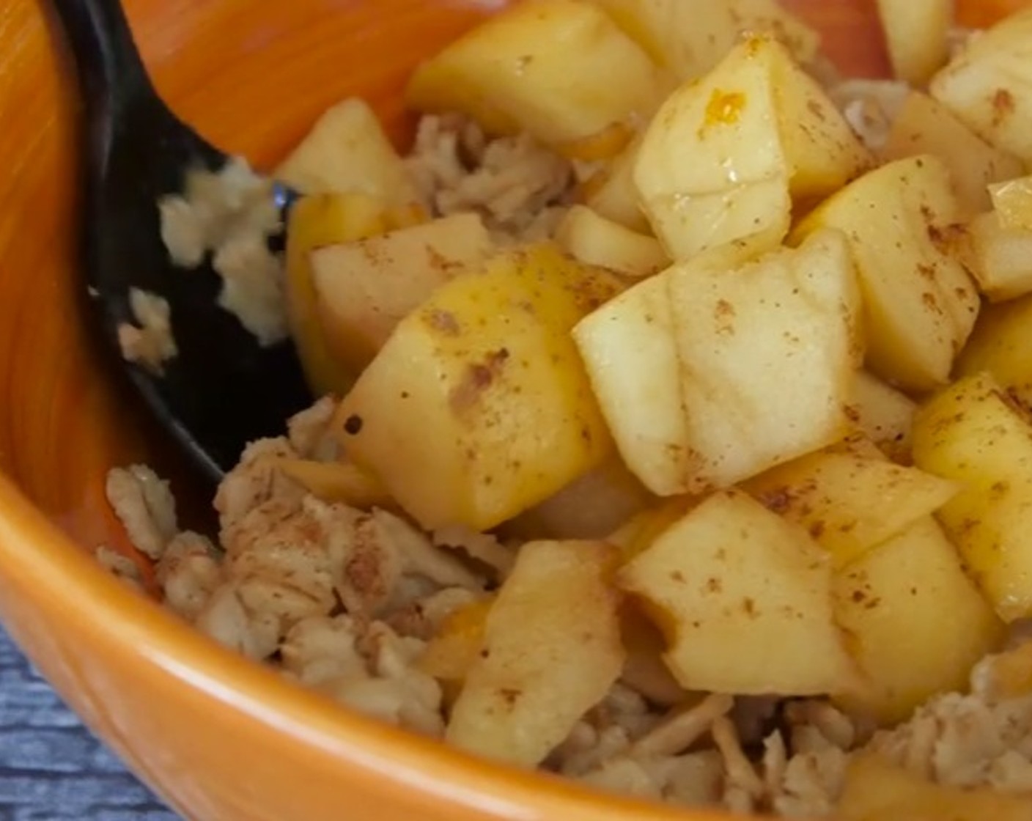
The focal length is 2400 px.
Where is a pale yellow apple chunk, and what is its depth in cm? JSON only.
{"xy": [483, 394], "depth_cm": 19.9}
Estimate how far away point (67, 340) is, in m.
0.21
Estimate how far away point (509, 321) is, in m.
0.20
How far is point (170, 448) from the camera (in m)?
0.21
